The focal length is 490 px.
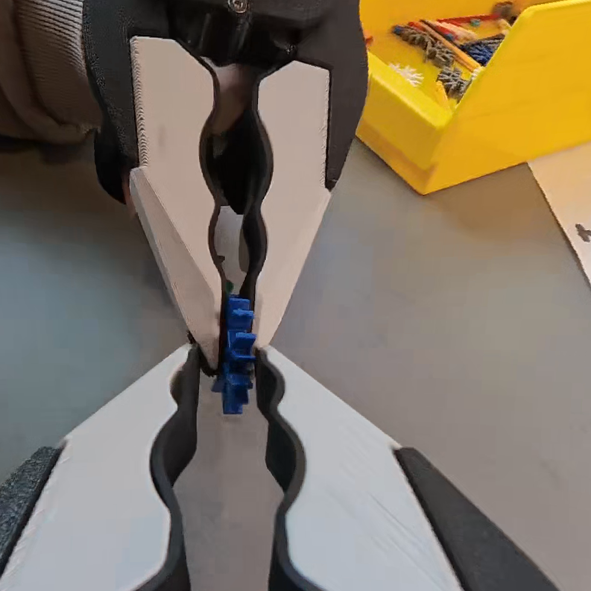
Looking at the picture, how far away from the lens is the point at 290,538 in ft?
0.231

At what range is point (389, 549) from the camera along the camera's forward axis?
0.071 metres

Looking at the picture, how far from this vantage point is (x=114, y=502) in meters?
0.074

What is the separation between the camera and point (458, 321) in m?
0.268

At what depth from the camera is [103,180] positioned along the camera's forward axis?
0.190m

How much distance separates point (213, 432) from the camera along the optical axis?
0.639ft

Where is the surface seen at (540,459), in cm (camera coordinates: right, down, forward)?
(10.5, 7.4, 21.7)

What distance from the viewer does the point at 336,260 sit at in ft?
0.930

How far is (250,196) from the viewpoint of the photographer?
0.604 feet

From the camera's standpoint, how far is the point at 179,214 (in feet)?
0.494
